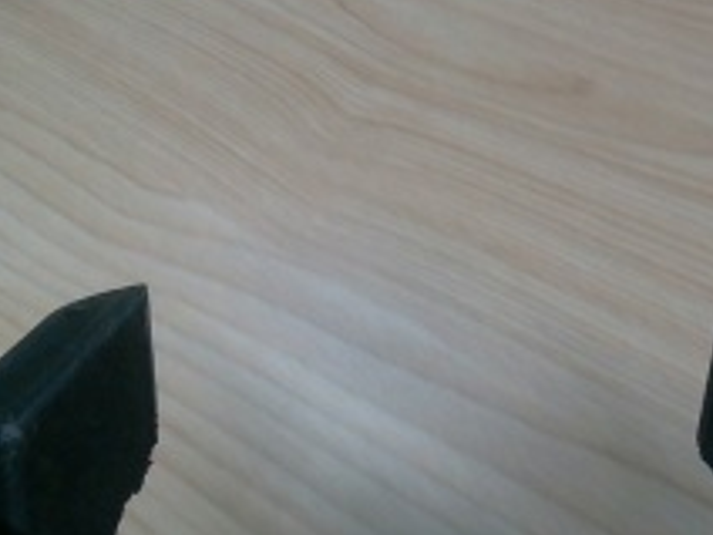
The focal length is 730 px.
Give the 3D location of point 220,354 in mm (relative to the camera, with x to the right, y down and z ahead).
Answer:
(-29, 19, 158)

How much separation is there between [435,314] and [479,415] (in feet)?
0.085

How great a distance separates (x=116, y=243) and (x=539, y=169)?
0.108m

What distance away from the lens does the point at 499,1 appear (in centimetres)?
23.5

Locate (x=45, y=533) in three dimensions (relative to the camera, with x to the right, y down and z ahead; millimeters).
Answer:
(-30, 25, 68)

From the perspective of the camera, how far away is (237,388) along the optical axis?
0.500 ft

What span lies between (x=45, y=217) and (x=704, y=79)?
0.598 feet

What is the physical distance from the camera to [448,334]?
6.20 inches

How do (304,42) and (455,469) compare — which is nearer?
(455,469)

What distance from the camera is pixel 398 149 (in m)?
0.195

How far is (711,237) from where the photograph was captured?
0.561 ft

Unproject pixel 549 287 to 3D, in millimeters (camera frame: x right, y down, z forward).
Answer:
(43, 5, 164)

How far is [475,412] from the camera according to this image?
0.478 feet

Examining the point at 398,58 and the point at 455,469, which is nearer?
the point at 455,469

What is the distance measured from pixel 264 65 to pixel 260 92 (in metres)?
0.012

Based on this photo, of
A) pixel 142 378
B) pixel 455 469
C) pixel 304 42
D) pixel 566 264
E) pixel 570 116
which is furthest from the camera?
pixel 304 42

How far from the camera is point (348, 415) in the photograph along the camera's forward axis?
0.147 meters

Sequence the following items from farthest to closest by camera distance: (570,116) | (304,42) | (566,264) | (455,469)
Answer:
1. (304,42)
2. (570,116)
3. (566,264)
4. (455,469)

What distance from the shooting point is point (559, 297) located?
16.2 cm

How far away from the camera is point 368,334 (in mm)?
159

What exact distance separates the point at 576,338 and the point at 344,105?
0.094 metres

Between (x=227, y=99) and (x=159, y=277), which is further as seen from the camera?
(x=227, y=99)

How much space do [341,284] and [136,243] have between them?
0.172ft
